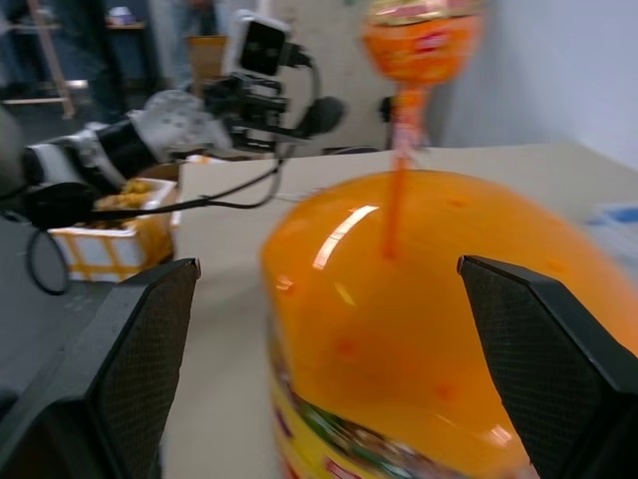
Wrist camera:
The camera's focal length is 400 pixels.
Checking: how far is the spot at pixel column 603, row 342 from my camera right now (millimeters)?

63 millimetres

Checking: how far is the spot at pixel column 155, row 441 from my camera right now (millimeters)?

73 millimetres

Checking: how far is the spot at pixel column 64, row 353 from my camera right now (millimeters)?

62 millimetres

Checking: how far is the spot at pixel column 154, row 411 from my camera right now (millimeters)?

72 millimetres

